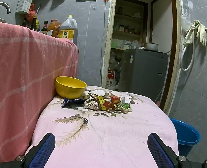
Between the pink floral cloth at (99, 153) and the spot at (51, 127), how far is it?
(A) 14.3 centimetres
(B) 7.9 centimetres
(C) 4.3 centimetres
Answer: (A) 14.3 centimetres
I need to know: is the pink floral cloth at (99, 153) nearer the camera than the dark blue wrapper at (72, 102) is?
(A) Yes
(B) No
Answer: (A) Yes
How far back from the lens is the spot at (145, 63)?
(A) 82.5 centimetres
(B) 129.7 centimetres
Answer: (B) 129.7 centimetres
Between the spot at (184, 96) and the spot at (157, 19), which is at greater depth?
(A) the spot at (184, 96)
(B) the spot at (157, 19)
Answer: (B) the spot at (157, 19)
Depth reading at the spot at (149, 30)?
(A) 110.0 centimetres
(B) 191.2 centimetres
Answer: (B) 191.2 centimetres
